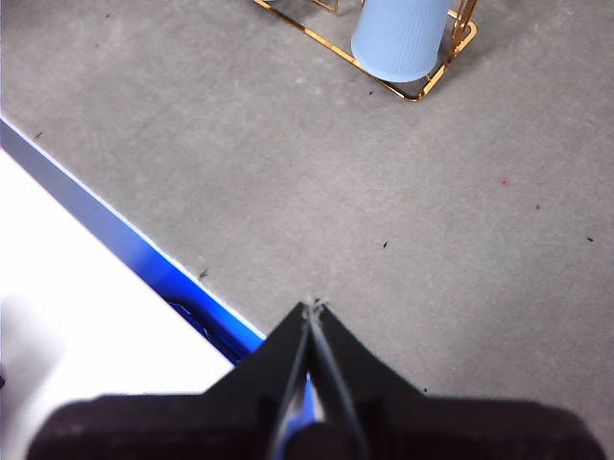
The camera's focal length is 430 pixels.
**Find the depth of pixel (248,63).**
452 mm

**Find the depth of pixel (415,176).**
411 mm

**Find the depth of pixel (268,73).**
448 mm

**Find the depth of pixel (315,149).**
419 mm

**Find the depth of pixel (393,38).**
359 mm

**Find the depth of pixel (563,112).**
438 mm

